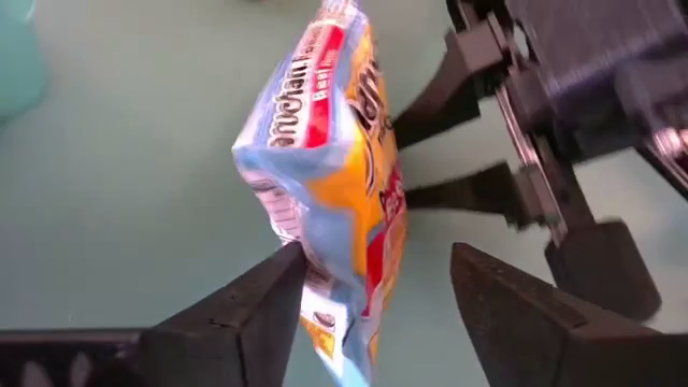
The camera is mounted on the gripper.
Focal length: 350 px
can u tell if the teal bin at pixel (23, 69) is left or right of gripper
Left.
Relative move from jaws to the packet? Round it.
Left: 2 centimetres, then up: 4 centimetres, then back: 1 centimetre.
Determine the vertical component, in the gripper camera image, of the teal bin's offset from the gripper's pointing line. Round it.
Up: 6 centimetres.
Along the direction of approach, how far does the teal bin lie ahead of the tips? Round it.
~5 centimetres.
